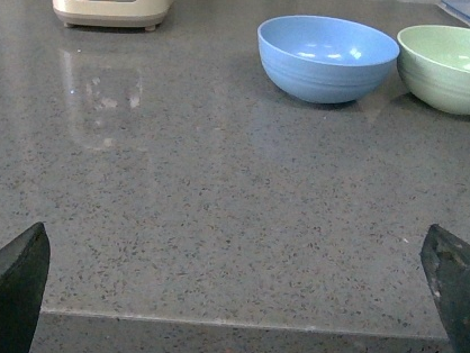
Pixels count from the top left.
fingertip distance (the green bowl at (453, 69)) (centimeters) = 35.7
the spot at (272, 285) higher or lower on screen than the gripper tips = lower
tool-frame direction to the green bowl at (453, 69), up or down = down
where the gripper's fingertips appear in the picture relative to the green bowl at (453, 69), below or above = below
